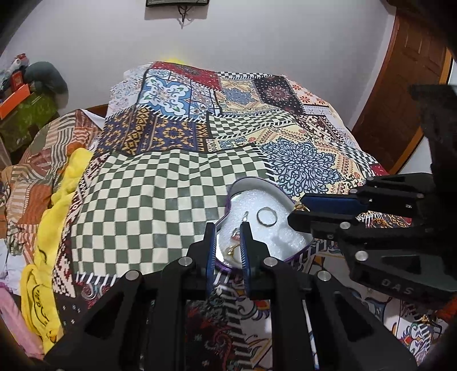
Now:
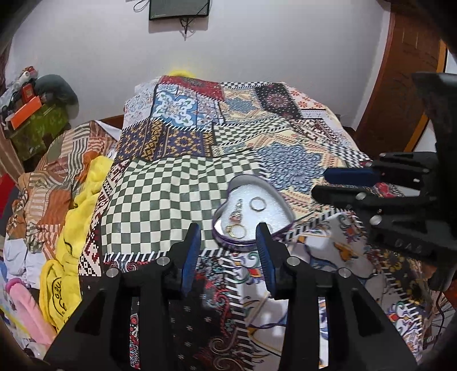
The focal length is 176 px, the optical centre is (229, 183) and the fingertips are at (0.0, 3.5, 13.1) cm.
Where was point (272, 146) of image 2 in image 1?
[278, 143]
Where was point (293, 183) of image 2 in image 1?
[305, 188]
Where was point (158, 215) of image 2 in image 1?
[137, 228]
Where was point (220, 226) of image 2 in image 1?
[218, 246]
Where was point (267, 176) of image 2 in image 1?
[275, 178]
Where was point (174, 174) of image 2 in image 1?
[159, 173]
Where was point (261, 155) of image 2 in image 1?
[266, 153]
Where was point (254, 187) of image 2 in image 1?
[262, 194]
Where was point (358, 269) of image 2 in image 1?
[377, 294]
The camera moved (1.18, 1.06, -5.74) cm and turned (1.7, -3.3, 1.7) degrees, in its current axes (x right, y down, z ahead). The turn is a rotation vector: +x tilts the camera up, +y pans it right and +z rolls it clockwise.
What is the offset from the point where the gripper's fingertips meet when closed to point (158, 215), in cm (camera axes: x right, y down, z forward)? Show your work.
Same point in image 1: (137, 228)
Lens distortion: too large to triangulate
Estimated depth ≈ 21.8 cm
Right of the camera ≈ -9.4 cm
Down from the camera ≈ 4.2 cm
Offset = (right, down, depth) - fingertips = (-9.4, 4.2, 21.8) - (0.0, 3.5, 13.1) = (-9.4, 0.7, 8.7) cm
If I closed now, would that point be between the fingertips? no
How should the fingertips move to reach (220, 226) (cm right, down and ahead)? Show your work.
Same point in image 1: (218, 246)
Lens distortion: too large to triangulate
Estimated depth ≈ 20.2 cm
Right of the camera = (x - centre x) · depth / focal length = (220 - 229) · 20.2 / 176 = -1.0 cm
Down from the camera = (y - centre y) · depth / focal length = (226 - 183) · 20.2 / 176 = 4.9 cm
Offset = (right, down, depth) - fingertips = (-1.0, 4.9, 20.2) - (0.0, 3.5, 13.1) = (-1.0, 1.4, 7.1) cm
If I closed now, would that point be between the fingertips? no
